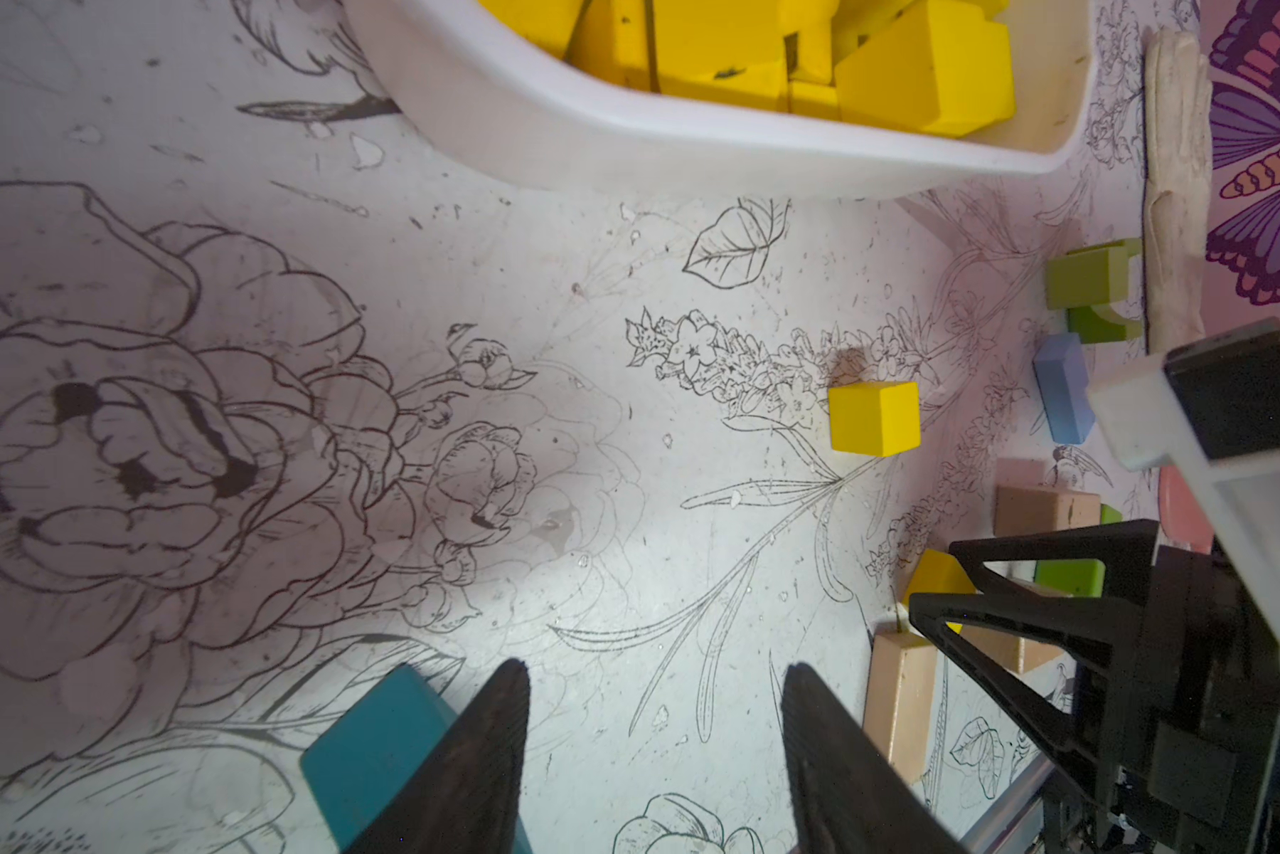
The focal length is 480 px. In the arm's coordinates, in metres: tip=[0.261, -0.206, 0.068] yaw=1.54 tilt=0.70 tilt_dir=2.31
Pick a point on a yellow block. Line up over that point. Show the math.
Yellow block: pixel (609, 48)
Where the gripper would land: (558, 596)
Offset right in the picture ≈ 0.001 m
Offset up in the picture ≈ 0.134 m
Picture right, in the arm's axes = (cos(yaw), sin(yaw)) = (cos(1.54), sin(1.54)) = (0.031, 1.000)
Picture up, in the arm's axes = (-sin(yaw), cos(yaw)) = (-1.000, 0.031)
Move = offset right · picture right + offset up · picture up = 0.001 · (0.031, 1.000) + 0.134 · (-1.000, 0.031) = (-0.134, 0.005) m
Goal = tip + move = (0.261, -0.206) + (-0.134, 0.005) = (0.127, -0.201) m
Distance to move = √((-0.134)² + 0.005²) = 0.134 m
Lined up already (within 0.02 m)? 0.134 ≥ 0.02, so no
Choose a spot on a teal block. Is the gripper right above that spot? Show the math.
Teal block: pixel (363, 760)
Where the gripper would land: (558, 596)
Offset right in the picture ≈ -0.050 m
Offset up in the picture ≈ -0.026 m
Picture right, in the arm's axes = (cos(yaw), sin(yaw)) = (cos(1.54), sin(1.54)) = (0.031, 1.000)
Picture up, in the arm's axes = (-sin(yaw), cos(yaw)) = (-1.000, 0.031)
Move = offset right · picture right + offset up · picture up = -0.050 · (0.031, 1.000) + (-0.026) · (-1.000, 0.031) = (0.024, -0.051) m
Goal = tip + move = (0.261, -0.206) + (0.024, -0.051) = (0.285, -0.257) m
Distance to move = √(0.024² + (-0.051)²) = 0.056 m
Lined up (within 0.02 m)? 0.056 ≥ 0.02, so no
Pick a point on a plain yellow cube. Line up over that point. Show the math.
Plain yellow cube: pixel (875, 410)
Where the gripper would land: (558, 596)
Offset right in the picture ≈ 0.118 m
Offset up in the picture ≈ 0.053 m
Picture right, in the arm's axes = (cos(yaw), sin(yaw)) = (cos(1.54), sin(1.54)) = (0.031, 1.000)
Picture up, in the arm's axes = (-sin(yaw), cos(yaw)) = (-1.000, 0.031)
Move = offset right · picture right + offset up · picture up = 0.118 · (0.031, 1.000) + 0.053 · (-1.000, 0.031) = (-0.049, 0.120) m
Goal = tip + move = (0.261, -0.206) + (-0.049, 0.120) = (0.212, -0.086) m
Distance to move = √((-0.049)² + 0.120²) = 0.130 m
Lined up already (within 0.02 m)? 0.130 ≥ 0.02, so no
